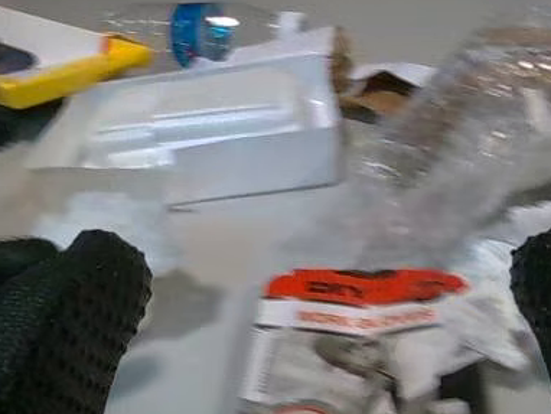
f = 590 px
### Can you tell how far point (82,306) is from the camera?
3.0 inches.

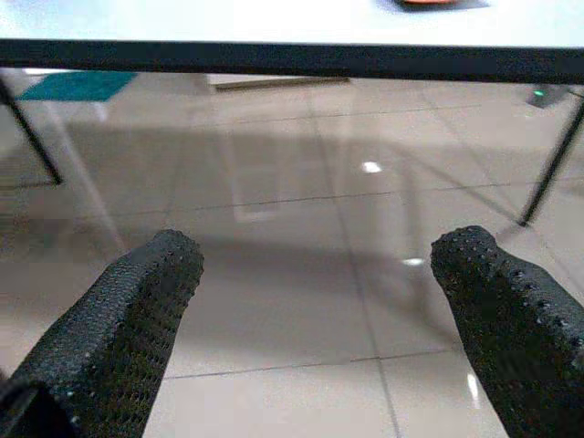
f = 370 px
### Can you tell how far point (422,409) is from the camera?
27.5 inches.

